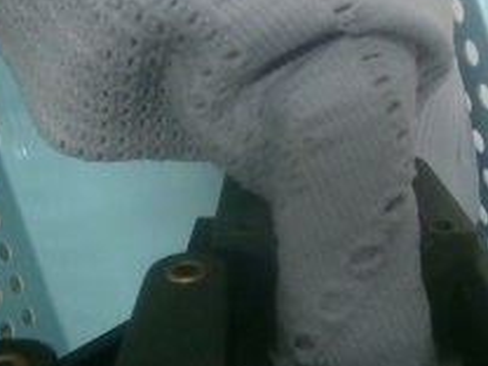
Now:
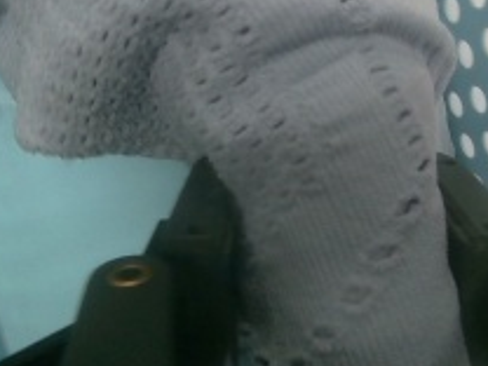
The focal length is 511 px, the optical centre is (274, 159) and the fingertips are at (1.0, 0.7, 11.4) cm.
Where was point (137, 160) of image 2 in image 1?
[168, 164]
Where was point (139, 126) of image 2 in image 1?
[161, 136]
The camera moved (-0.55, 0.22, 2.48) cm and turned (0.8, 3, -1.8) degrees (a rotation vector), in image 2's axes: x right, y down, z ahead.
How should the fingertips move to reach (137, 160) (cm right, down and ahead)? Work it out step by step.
In image 1: (168, 164)
Lens distortion: small
Without the rotation = (168, 164) rotated by (-0.8, -3, 1.8) degrees = (140, 167)
Disparity in y = 167 - 160 = 7 px, too small to triangulate
Depth by eye ≈ 20.7 cm
Right of the camera = (x - centre x) · depth / focal length = (137 - 274) · 20.7 / 511 = -5.5 cm
Down from the camera = (y - centre y) · depth / focal length = (160 - 159) · 20.7 / 511 = 0.0 cm
From the fingertips = (right, down, depth) - fingertips = (-5.5, 0.0, 20.7) - (1.0, 0.7, 11.4) = (-6.5, -0.7, 9.3) cm
Would the fingertips close on that exact spot? no
